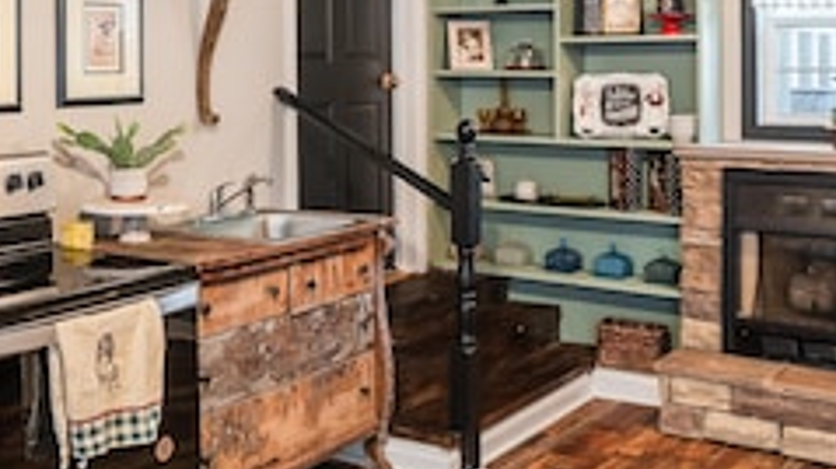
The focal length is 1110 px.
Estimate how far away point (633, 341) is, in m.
4.930
